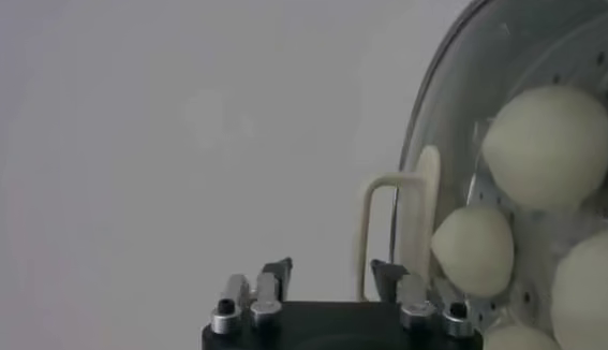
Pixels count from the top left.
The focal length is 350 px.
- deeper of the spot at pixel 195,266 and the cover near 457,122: The spot at pixel 195,266
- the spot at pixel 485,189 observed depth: 30.8 centimeters
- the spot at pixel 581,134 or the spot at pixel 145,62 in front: The spot at pixel 581,134
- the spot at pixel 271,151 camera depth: 54.6 centimeters
